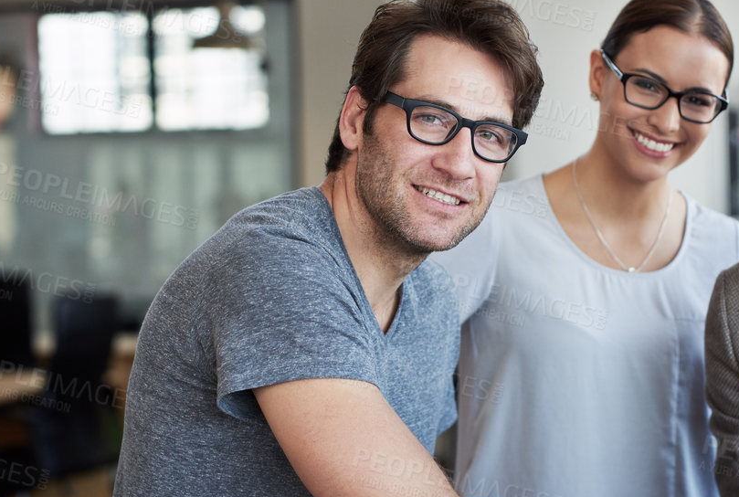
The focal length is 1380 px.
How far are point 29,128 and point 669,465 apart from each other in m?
9.10

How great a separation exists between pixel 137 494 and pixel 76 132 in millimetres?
9240

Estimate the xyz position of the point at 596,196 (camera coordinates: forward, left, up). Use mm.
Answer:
(2474, -411, 93)

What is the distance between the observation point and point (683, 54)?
91.3 inches

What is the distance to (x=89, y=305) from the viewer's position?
20.1 feet

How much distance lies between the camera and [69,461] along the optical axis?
5.82 m

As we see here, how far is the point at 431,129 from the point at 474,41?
5.4 inches

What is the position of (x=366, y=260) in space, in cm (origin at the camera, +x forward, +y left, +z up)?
(184, 0, -2)

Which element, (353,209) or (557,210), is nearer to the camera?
(353,209)

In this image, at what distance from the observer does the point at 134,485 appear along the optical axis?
179cm

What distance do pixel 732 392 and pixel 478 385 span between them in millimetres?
572

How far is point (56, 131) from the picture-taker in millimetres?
10769

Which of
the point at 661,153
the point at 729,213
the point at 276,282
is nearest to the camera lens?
the point at 276,282

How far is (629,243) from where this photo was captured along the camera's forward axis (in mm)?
2445

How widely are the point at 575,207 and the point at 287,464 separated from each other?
3.06 feet

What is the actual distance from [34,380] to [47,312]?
176 inches

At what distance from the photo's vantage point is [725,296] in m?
2.08

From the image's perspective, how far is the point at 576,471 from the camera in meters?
2.36

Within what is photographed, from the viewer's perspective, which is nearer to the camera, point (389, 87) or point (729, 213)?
point (389, 87)

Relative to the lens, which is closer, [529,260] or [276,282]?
[276,282]

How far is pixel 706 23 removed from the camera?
2.34 metres

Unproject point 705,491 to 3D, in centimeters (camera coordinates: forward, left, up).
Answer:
(241, -59, -43)

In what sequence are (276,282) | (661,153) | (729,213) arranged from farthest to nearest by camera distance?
(729,213), (661,153), (276,282)
